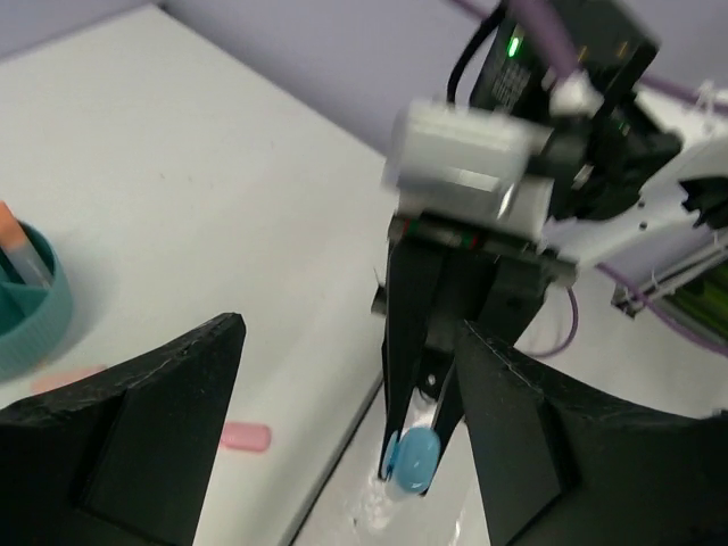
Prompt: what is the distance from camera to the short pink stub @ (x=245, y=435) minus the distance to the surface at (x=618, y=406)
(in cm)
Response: Roughly 39.5 centimeters farther from the camera.

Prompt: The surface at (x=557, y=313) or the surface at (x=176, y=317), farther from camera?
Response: the surface at (x=557, y=313)

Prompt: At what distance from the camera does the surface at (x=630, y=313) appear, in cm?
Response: That's 75.8 centimeters.

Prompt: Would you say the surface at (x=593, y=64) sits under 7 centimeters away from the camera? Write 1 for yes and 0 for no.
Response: 0

